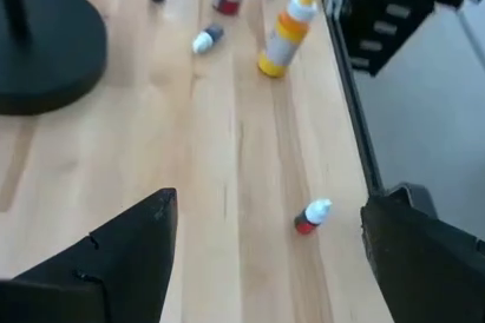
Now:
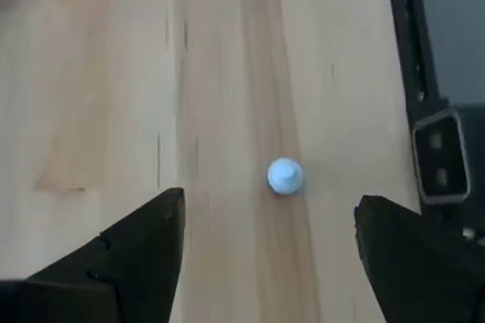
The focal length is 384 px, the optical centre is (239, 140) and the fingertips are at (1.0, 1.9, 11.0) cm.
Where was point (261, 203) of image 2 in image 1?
[291, 239]
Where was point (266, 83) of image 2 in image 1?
[290, 165]
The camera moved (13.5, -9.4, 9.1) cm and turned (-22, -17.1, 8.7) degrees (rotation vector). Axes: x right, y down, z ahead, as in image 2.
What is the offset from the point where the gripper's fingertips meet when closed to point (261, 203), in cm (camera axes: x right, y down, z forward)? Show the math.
Match in image 1: (291, 239)
Lens distortion: small
With the camera's turn undone = (291, 239) rotated by (22, 17.1, -8.7) degrees = (419, 72)
Disparity in x = 419 - 261 = 158 px
Pixels from centre = 419 - 239 = 180 px
Depth = (focal length · move right - pixels from centre · move ahead) / disparity = (384 · 13.5 - 180 · 9.1) / 158 = (5184 - 1638) / 158 = 3546 / 158 = 22.4 cm
Right of the camera = (x - centre x) · depth / focal length = (261 - 239) · 22.4 / 384 = 1.3 cm
Down from the camera = (y - centre y) · depth / focal length = (203 - 140) · 22.4 / 384 = 3.7 cm
Offset = (right, down, depth) - fingertips = (1.3, 3.7, 22.4) - (1.0, 1.9, 11.0) = (0.3, 1.8, 11.4) cm
Between the fingers? no
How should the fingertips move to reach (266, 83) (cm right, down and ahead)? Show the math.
Match in image 1: (290, 165)
Lens distortion: small
With the camera's turn undone = (290, 165) rotated by (22, 17.1, -8.7) degrees = (415, -12)
Disparity in x = 415 - 266 = 149 px
Pixels from centre = 415 - 239 = 176 px
Depth = (focal length · move right - pixels from centre · move ahead) / disparity = (384 · 13.5 - 176 · 9.1) / 149 = (5184 - 1601.6) / 149 = 3582.4 / 149 = 24.0 cm
Right of the camera = (x - centre x) · depth / focal length = (266 - 239) · 24.0 / 384 = 1.7 cm
Down from the camera = (y - centre y) · depth / focal length = (83 - 140) · 24.0 / 384 = -3.6 cm
Offset = (right, down, depth) - fingertips = (1.7, -3.6, 24.0) - (1.0, 1.9, 11.0) = (0.7, -5.5, 13.0) cm
Between the fingers? no
